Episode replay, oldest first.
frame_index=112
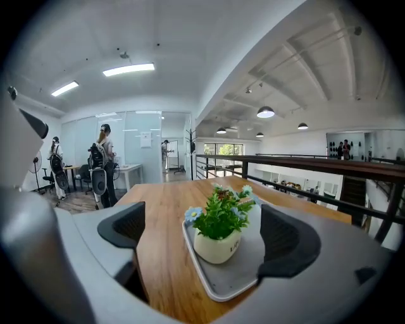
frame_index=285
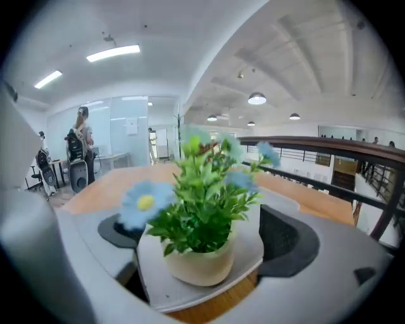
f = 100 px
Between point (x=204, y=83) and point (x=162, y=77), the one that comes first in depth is point (x=204, y=83).
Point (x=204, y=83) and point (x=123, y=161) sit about 3.07 m from each other.
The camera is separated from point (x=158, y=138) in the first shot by 2.84 m.
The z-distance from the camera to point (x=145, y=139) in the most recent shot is 2.63 m.
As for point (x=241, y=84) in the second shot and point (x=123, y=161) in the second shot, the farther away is point (x=241, y=84) in the second shot.
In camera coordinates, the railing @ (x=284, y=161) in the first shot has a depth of 0.60 m.
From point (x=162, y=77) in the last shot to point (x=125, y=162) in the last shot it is 2.96 m.
